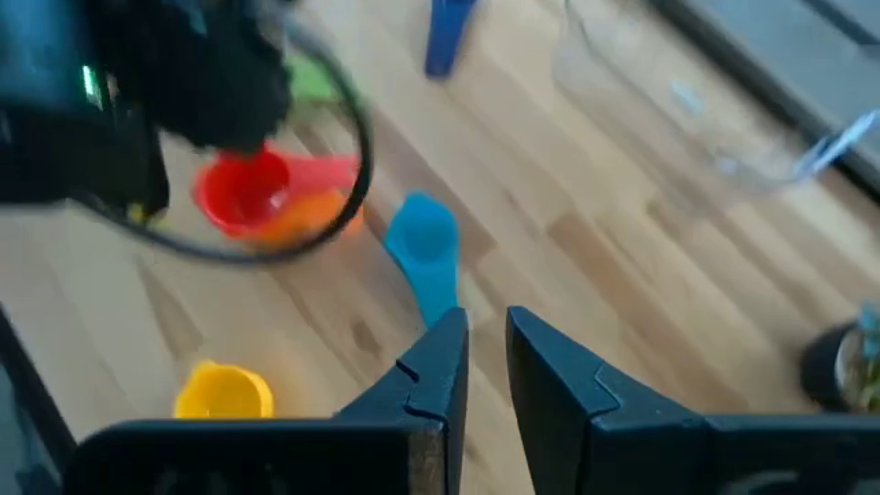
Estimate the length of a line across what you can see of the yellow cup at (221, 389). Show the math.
Real span ≈ 6.8 cm
Endpoints: (183, 389), (270, 389)
Apparent span = 270 - 183 = 87 px
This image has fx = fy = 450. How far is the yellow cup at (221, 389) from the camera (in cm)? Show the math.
Depth = focal length * real span / apparent span = 450 * 6.8 / 87 = 35.2 cm
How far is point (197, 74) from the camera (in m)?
0.207
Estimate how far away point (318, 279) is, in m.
0.426
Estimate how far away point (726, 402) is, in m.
0.396
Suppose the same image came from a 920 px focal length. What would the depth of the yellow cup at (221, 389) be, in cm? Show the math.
Depth = focal length * real span / apparent span = 920 * 6.8 / 87 = 71.9 cm
